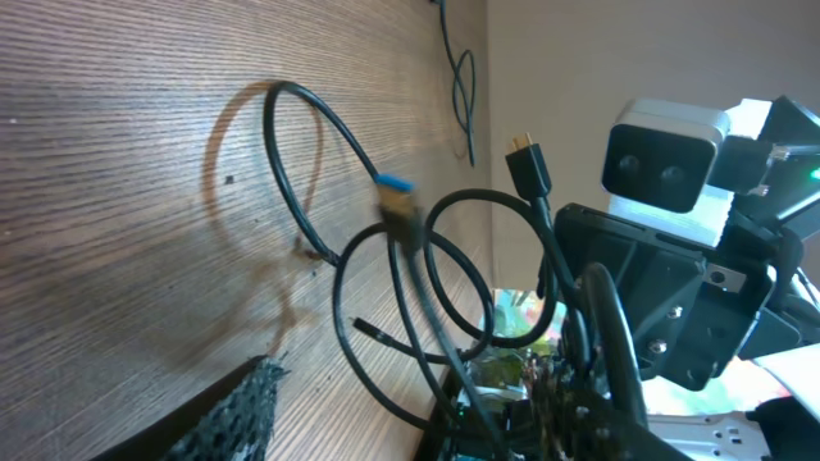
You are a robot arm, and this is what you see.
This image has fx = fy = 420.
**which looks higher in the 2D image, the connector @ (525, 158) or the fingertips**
the connector @ (525, 158)

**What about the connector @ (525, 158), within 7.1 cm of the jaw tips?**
no

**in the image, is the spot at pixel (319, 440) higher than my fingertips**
no

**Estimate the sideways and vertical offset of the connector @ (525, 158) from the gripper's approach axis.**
right 4.4 cm, then up 2.8 cm

